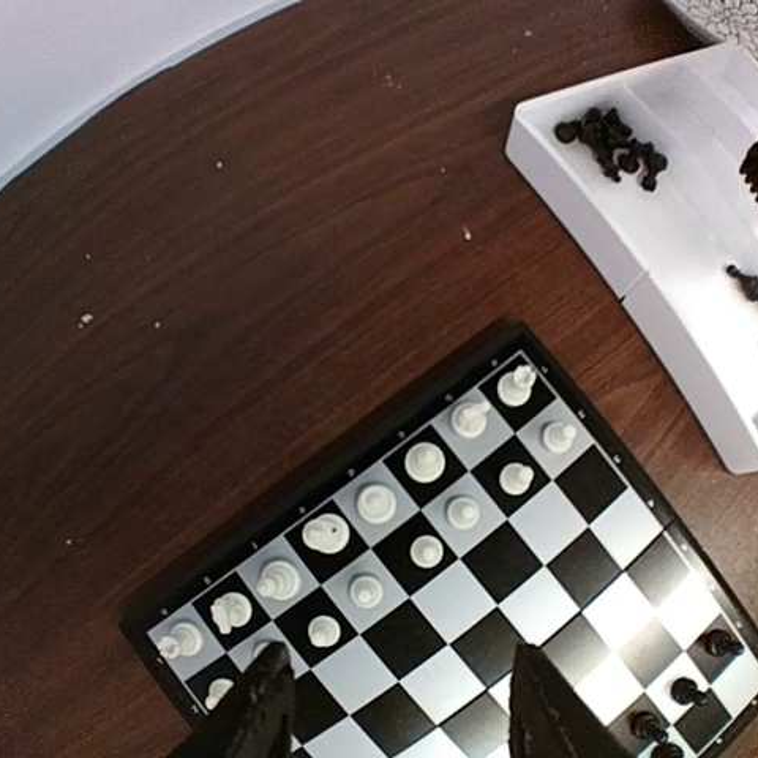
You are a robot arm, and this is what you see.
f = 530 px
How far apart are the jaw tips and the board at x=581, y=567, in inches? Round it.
Distance is 8 inches.
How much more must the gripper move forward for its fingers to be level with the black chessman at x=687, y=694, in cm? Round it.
8 centimetres more.
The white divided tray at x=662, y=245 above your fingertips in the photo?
Yes.
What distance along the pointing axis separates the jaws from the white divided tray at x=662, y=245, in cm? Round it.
That'd be 27 centimetres.
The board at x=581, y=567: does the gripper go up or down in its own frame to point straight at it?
Move down.
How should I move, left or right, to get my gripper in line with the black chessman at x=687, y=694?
Going by the photo, right.
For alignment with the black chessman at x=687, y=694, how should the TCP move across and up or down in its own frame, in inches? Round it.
You'd move 6 inches right and 6 inches down.
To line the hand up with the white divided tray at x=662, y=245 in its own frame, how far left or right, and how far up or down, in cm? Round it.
It's 17 centimetres right and 5 centimetres up.
